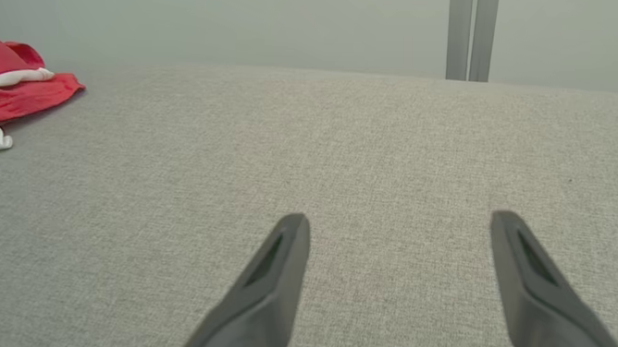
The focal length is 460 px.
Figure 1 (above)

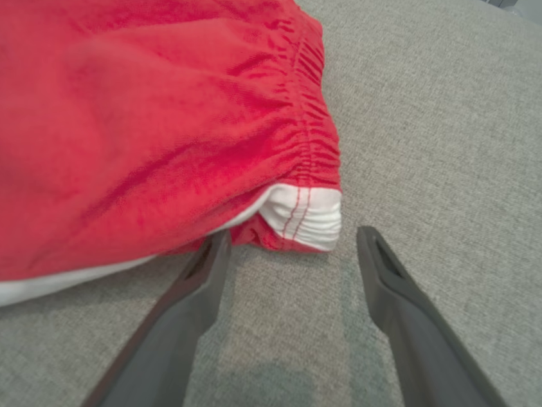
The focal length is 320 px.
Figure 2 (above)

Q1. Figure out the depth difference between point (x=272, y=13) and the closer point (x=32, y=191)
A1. 2.2 cm.

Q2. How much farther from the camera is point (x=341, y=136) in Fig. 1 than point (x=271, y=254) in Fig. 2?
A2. 24.7 cm.

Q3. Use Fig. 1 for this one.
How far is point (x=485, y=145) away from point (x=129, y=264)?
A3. 26.1 cm.

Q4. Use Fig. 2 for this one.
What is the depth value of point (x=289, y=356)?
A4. 11.1 cm.

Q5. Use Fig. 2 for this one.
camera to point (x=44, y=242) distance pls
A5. 9.5 cm.

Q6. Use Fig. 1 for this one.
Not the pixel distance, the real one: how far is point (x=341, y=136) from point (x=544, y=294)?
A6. 30.4 cm.

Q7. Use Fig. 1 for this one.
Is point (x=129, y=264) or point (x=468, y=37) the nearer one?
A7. Point (x=129, y=264).

